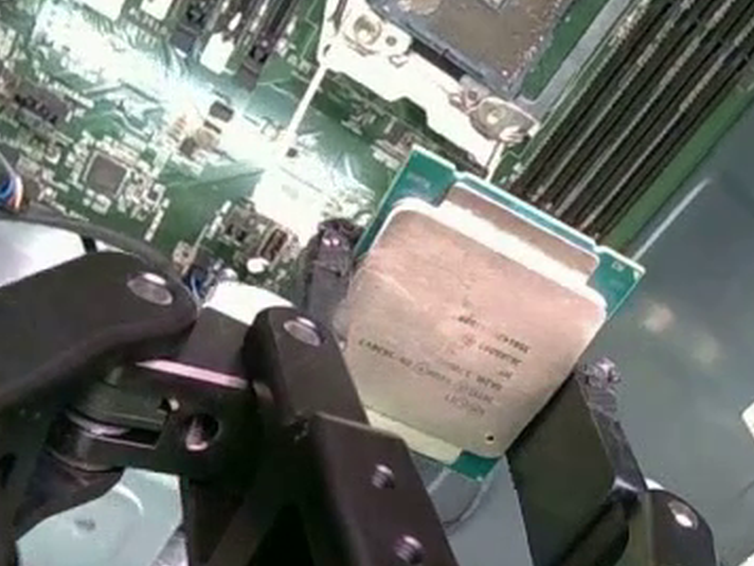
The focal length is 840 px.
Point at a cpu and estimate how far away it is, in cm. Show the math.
Position in the image: (479, 338)
Endpoints: (354, 262), (564, 378)
Span in pixels = √((564 - 354)² + (378 - 262)²) = 240 px
Real span ≈ 4.3 cm
Depth = focal length × real span / span in pixels = 840 × 4.3 / 240 = 15.1 cm
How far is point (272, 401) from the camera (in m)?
0.102
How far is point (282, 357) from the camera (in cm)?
10.7
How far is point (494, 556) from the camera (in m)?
0.280
